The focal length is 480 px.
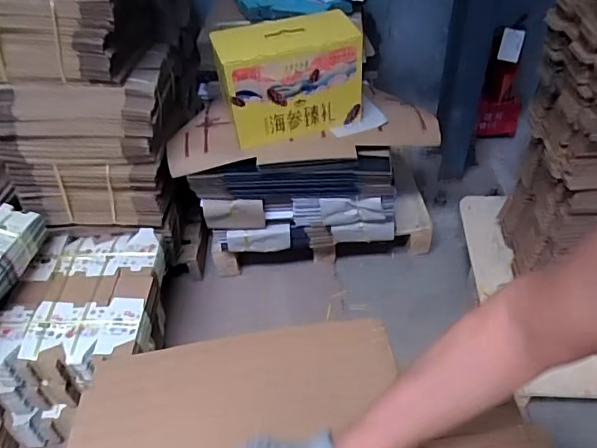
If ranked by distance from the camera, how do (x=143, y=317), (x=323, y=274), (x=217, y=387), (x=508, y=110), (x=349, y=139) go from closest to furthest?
(x=217, y=387) → (x=143, y=317) → (x=349, y=139) → (x=323, y=274) → (x=508, y=110)

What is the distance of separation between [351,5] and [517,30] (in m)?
0.897

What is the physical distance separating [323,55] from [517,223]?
32.99 inches

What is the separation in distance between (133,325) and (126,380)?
66.7 cm

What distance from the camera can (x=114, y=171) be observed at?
1.475 m

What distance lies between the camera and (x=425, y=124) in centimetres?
156.2

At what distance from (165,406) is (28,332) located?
880 millimetres

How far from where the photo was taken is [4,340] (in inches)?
51.54

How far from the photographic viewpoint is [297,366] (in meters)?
0.653

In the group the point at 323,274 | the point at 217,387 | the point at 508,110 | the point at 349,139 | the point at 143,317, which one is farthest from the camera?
the point at 508,110

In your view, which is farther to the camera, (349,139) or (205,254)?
(205,254)

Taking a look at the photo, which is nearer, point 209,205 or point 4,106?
point 4,106

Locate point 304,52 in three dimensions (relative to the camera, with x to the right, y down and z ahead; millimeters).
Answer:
(20, -471, 1390)

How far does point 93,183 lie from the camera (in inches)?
59.32

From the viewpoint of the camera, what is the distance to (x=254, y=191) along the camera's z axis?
1.565m

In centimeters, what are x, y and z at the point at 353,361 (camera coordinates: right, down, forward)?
(7.6, 19.0, 64.3)

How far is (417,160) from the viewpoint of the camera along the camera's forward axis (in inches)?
96.76

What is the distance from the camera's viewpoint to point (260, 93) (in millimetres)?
1420

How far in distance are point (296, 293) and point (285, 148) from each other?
56.5cm

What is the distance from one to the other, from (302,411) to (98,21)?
3.699 feet

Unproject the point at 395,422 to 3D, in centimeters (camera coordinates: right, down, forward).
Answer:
(8.5, 17.5, 40.2)

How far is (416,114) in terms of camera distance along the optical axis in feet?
5.294

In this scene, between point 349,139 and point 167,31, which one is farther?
point 167,31
